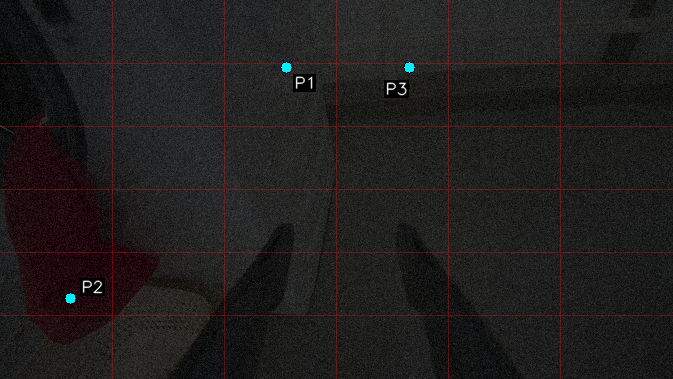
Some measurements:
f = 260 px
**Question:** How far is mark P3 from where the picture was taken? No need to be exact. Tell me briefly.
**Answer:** 41 in.

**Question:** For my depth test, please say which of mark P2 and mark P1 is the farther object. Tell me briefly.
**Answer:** The farther one is mark P1.

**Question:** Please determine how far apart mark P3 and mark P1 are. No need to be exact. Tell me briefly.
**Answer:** I get 34 in.

